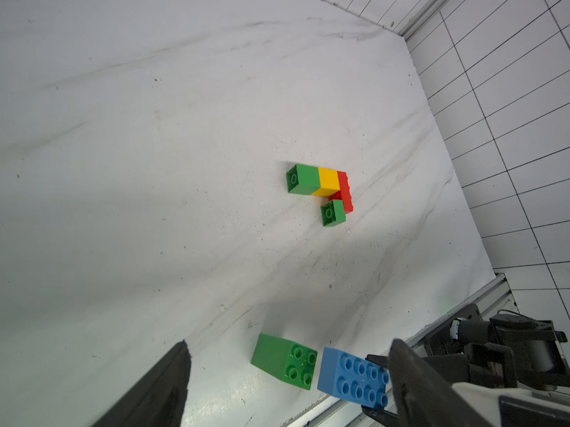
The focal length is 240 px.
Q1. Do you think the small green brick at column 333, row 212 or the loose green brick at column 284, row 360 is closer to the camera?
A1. The loose green brick is closer.

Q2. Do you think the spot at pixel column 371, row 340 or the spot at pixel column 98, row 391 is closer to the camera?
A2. The spot at pixel column 98, row 391 is closer.

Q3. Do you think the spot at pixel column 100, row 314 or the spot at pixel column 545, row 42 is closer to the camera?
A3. The spot at pixel column 100, row 314 is closer.

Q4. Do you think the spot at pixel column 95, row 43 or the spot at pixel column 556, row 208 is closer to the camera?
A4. The spot at pixel column 95, row 43 is closer.

